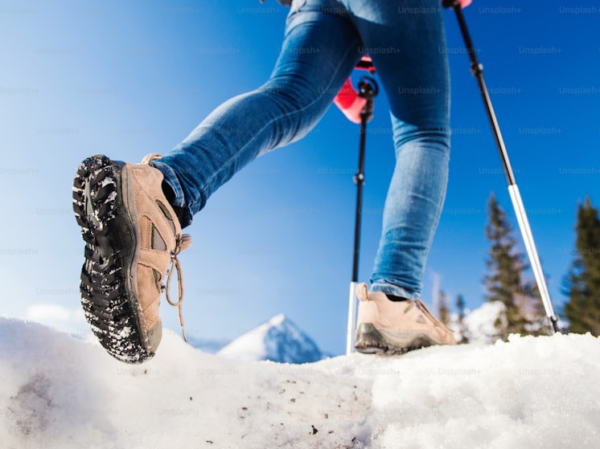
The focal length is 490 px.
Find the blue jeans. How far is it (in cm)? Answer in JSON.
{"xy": [314, 80], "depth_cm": 106.8}
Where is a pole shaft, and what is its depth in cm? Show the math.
Position in the image: (508, 174)
Edges: (458, 6), (556, 331)
Apparent span = sqrt((556 - 458)^2 + (331 - 6)^2) = 339 px
Physical span: about 99.0 cm
Depth = focal length * physical span / apparent span = 490 * 99.0 / 339 = 143.1 cm
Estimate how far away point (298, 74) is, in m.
1.05
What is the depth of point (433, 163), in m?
1.14
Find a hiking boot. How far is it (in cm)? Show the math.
Position in the image: (126, 254)
Edges: (120, 162), (136, 361)
Apparent span = sqrt((136 - 120)^2 + (361 - 162)^2) = 200 px
Physical span: about 28.6 cm
Depth = focal length * physical span / apparent span = 490 * 28.6 / 200 = 70.1 cm
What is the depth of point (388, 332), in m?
1.07
